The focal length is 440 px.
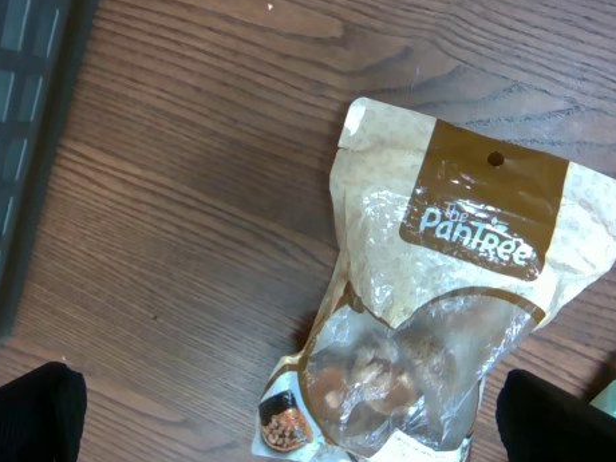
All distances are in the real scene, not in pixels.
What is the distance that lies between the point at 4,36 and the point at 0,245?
0.127m

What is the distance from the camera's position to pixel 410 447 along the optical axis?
0.238 m

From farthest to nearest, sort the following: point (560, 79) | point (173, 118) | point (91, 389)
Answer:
point (91, 389)
point (173, 118)
point (560, 79)

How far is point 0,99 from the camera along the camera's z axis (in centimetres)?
20.5

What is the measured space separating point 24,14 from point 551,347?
0.332m

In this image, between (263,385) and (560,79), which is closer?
(560,79)

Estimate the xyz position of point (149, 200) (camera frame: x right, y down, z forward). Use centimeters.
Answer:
(-10.6, -2.0, 28.4)

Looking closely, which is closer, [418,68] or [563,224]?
[563,224]

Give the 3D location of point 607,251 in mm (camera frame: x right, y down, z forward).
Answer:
(149, 10, 222)

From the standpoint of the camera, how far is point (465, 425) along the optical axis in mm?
229

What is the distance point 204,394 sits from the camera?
0.306 meters

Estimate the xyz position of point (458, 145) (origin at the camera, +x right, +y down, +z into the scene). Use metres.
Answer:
(0.074, -0.042, 0.219)

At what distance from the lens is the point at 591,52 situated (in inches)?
9.11

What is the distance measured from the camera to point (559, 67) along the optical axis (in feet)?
0.771

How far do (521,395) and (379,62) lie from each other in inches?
8.02

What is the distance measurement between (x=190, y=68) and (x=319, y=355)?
191 millimetres

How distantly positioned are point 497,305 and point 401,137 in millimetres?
98

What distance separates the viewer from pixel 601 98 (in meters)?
0.235

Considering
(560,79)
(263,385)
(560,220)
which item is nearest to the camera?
(560,220)

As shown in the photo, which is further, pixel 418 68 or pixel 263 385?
pixel 263 385

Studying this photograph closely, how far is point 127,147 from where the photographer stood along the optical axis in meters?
0.280

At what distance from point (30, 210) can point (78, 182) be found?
0.041 metres

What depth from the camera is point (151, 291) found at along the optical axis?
29.7 cm
